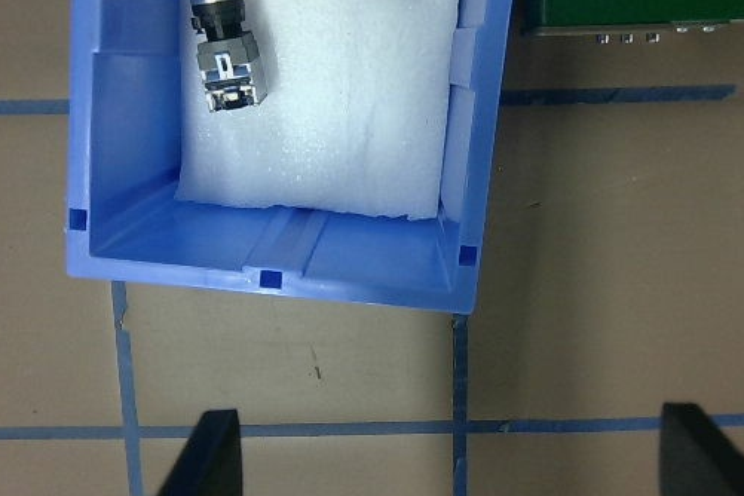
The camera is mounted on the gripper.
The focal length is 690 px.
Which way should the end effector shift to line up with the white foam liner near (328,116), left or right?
Left, judging by the image.
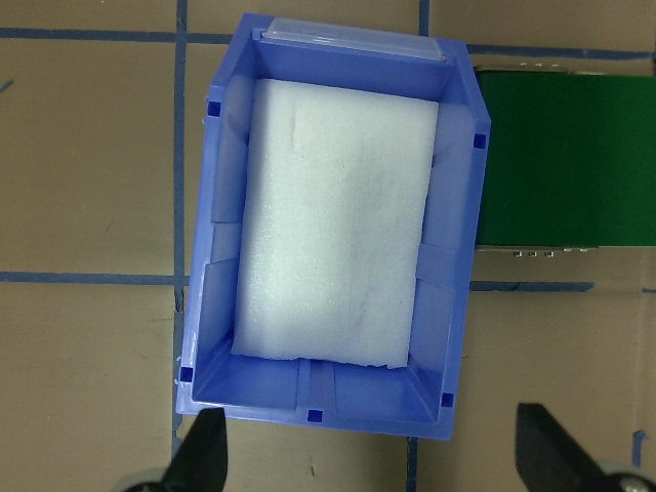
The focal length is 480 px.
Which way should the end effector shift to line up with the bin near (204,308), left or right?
Left, judging by the image.
